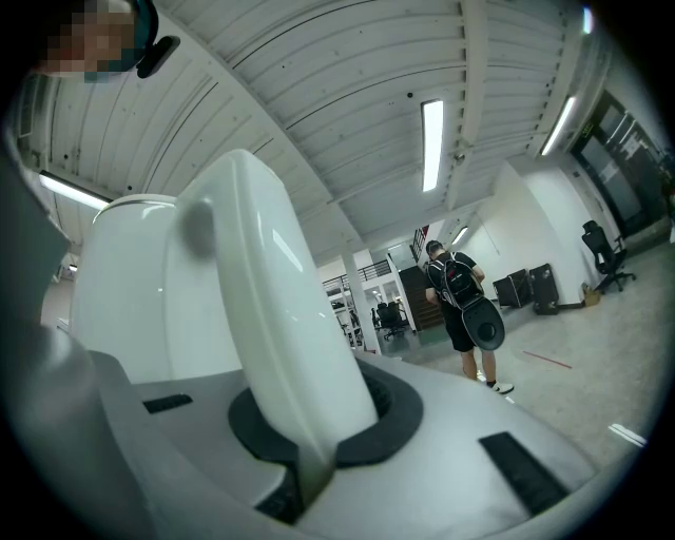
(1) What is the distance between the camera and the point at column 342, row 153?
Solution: 150.7 cm
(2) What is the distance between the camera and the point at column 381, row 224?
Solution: 304.6 cm
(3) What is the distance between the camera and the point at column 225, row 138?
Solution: 102.6 cm
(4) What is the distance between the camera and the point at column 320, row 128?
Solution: 119.4 cm
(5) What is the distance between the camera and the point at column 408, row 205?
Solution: 262.0 cm
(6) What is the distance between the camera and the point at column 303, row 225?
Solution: 256.9 cm
